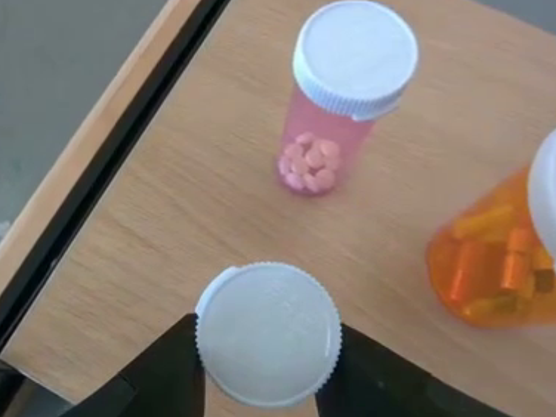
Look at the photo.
### In top-left-origin pixel coordinates, is the y of the white cap at pixel (268,333) minus the y of the pink medicine bottle at pixel (357,46) negative or positive?
Positive

### If a robot that mixes up left and right were told to grab the one on the right in this view, which of the white cap at pixel (268,333) or the pink medicine bottle at pixel (357,46) would it grab?
The white cap

### If the image were flipped only top to bottom, which side of the pink medicine bottle at pixel (357,46) would the white cap at pixel (268,333) be on, left or right?
Left

